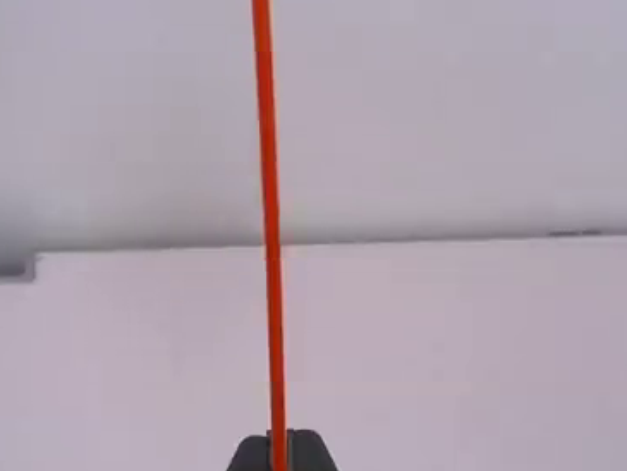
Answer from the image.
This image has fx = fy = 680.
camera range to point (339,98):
523 mm
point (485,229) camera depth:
676 mm
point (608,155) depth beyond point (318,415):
180 mm
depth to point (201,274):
544 mm
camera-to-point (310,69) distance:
499 mm
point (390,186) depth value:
601 mm
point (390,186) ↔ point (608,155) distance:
220 mm
